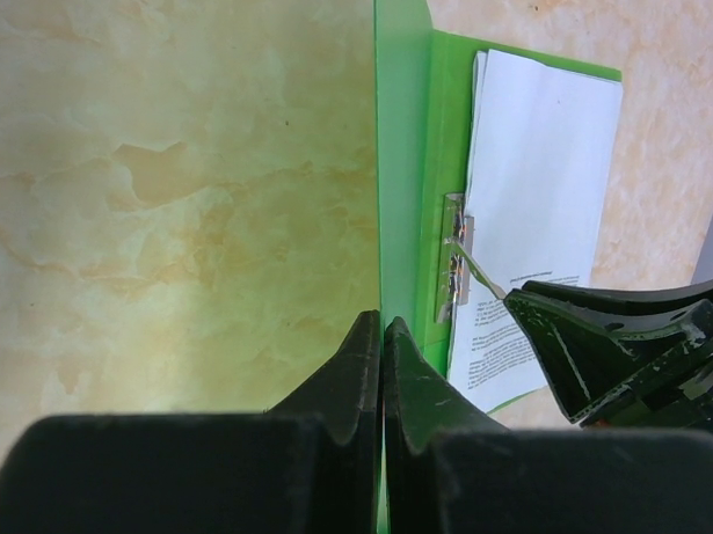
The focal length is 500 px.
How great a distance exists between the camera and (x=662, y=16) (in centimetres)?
48.9

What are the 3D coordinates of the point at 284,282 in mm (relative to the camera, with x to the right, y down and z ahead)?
(-41, 9, 293)

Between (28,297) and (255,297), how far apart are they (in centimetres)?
10.6

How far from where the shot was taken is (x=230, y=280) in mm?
273

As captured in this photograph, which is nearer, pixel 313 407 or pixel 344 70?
pixel 313 407

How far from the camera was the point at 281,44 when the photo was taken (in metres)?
0.257

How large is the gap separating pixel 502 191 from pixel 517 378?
19.1cm

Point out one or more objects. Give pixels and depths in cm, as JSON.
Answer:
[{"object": "files", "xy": [543, 160], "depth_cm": 41.8}]

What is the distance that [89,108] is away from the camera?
0.702 ft

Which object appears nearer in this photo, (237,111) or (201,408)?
(237,111)

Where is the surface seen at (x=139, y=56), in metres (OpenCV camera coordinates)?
(-0.094, -0.092, 0.220)

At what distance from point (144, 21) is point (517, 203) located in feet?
0.991

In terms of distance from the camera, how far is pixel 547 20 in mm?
380

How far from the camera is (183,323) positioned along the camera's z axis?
263 millimetres

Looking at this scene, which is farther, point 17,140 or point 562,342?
point 562,342

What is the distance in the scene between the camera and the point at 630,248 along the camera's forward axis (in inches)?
22.50

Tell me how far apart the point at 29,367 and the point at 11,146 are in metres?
0.095

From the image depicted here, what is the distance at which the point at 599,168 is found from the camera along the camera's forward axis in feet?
1.575
